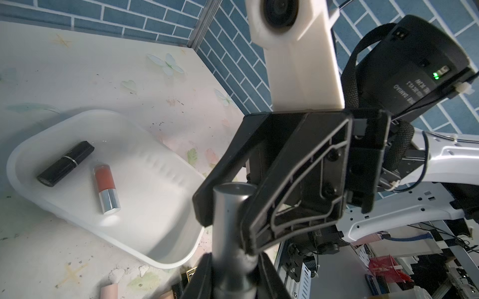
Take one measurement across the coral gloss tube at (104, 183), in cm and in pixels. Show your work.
Actual size ≈ 7.6 cm
Edges: (99, 164), (112, 213)
Size in pixels = √((112 - 99)² + (213 - 164)²) = 51 px
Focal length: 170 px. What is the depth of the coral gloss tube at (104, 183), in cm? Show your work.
Depth = focal length · actual size / size in pixels = 170 · 7.6 / 51 = 25.3 cm
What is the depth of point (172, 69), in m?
0.55
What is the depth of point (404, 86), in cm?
12.7
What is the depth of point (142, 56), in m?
0.48
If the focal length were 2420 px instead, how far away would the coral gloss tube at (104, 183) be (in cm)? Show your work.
Depth = focal length · actual size / size in pixels = 2420 · 7.6 / 51 = 360.6 cm
